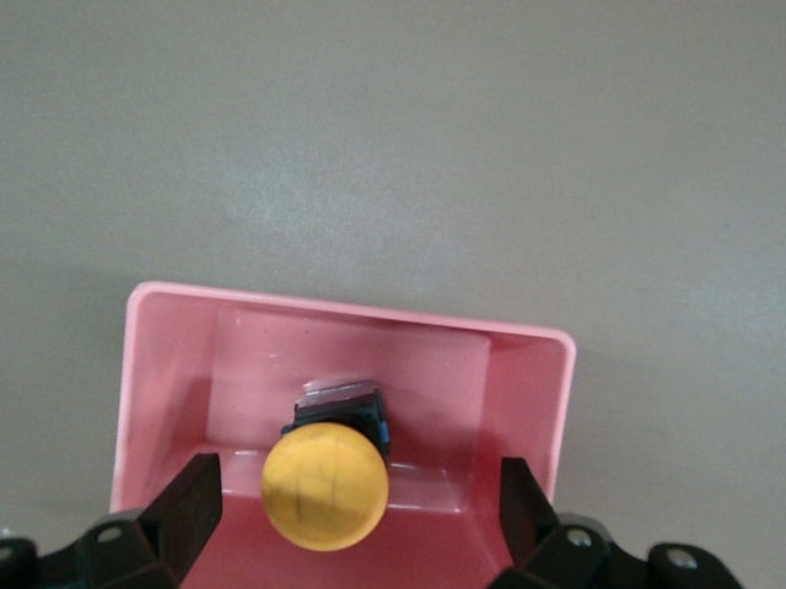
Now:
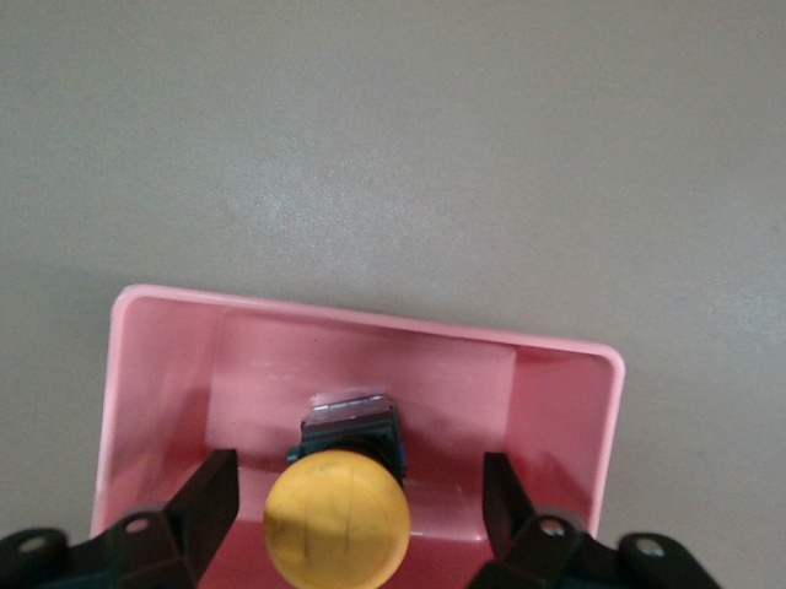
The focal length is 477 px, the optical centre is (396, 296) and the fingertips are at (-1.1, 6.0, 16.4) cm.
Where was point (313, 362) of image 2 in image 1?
[305, 352]
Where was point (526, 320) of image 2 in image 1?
[499, 311]
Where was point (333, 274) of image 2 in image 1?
[322, 271]
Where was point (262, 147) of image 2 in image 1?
[255, 156]
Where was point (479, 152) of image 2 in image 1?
[454, 158]
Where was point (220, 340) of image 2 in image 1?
[220, 333]
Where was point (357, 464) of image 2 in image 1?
[341, 433]
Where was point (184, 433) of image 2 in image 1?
[189, 418]
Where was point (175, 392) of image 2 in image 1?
[180, 380]
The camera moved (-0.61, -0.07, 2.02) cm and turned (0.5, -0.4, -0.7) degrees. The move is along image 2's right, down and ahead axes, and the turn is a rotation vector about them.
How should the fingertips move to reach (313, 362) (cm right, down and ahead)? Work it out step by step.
In image 1: (305, 352)
Lens distortion: small
With the camera's turn undone = (305, 352) rotated by (-0.5, 0.4, 0.7) degrees = (308, 355)
Parallax in y = 355 - 362 = -7 px, too small to triangulate
Depth: about 20.2 cm
Right of the camera = (x - centre x) * depth / focal length = (313 - 396) * 20.2 / 477 = -3.5 cm
Down from the camera = (y - centre y) * depth / focal length = (362 - 296) * 20.2 / 477 = 2.8 cm
From the fingertips = (right, down, depth) - fingertips = (-3.5, 2.8, 20.2) - (-1.1, 6.0, 16.4) = (-2.4, -3.2, 3.8) cm
Between the fingers? no
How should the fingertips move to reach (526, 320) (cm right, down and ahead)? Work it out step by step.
In image 1: (499, 311)
Lens distortion: small
With the camera's turn undone = (499, 311) rotated by (-0.5, 0.4, 0.7) degrees = (502, 316)
Parallax in x = 502 - 526 = -24 px
Pixels from centre = 502 - 396 = 106 px
Depth = (focal length * move right - pixels from centre * move ahead) / parallax = (477 * (-0.61) - 106 * 2.02) / (-24) = (-290.97 - 214.12) / (-24) = -505.09 / (-24) = 21.0 cm
Right of the camera = (x - centre x) * depth / focal length = (526 - 396) * 21.0 / 477 = 5.7 cm
Down from the camera = (y - centre y) * depth / focal length = (320 - 296) * 21.0 / 477 = 1.1 cm
From the fingertips = (right, down, depth) - fingertips = (5.7, 1.1, 21.0) - (-1.1, 6.0, 16.4) = (6.8, -4.9, 4.6) cm
Between the fingers? no
